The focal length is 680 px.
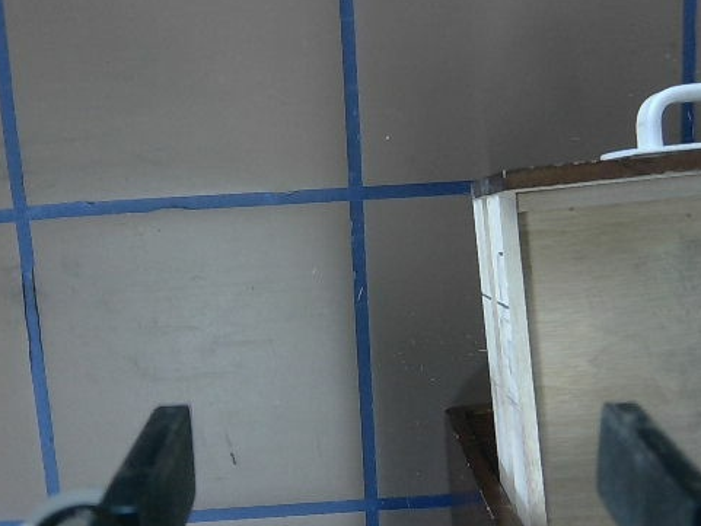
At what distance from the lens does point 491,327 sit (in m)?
0.381

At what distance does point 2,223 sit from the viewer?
483mm

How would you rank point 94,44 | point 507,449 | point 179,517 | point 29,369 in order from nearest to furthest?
1. point 179,517
2. point 507,449
3. point 94,44
4. point 29,369

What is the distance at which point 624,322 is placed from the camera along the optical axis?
0.385 metres

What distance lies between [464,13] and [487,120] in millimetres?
75

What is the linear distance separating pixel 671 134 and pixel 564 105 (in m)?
0.081

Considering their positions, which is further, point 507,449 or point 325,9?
point 325,9

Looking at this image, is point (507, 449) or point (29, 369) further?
point (29, 369)

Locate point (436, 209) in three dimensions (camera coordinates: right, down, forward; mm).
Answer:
(62, -39, 491)

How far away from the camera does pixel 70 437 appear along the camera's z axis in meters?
0.508

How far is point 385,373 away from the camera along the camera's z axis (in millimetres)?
507

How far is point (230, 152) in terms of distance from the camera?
1.576ft

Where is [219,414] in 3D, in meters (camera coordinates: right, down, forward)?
(-0.097, 0.112, 0.508)

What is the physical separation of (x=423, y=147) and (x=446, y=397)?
0.185 metres

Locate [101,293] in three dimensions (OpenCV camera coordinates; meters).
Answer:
(-0.180, 0.022, 0.492)

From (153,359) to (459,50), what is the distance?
313mm

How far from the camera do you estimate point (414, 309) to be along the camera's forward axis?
19.72 inches

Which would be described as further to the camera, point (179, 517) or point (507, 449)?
point (507, 449)

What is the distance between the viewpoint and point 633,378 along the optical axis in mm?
386

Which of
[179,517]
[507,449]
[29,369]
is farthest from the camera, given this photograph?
[29,369]

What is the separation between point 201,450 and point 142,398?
2.33 inches

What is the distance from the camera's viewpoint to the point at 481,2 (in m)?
0.470
